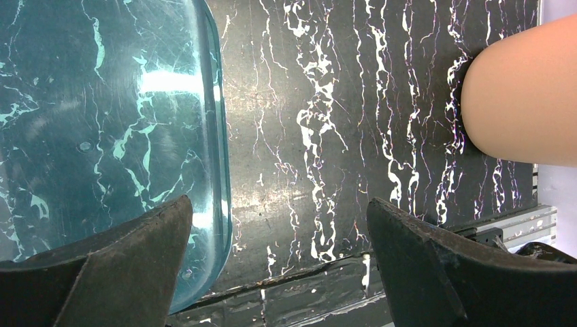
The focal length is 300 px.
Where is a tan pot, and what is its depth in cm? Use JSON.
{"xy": [520, 84], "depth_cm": 40.7}
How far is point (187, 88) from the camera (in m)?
0.325
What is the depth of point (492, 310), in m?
0.061
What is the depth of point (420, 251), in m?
0.093
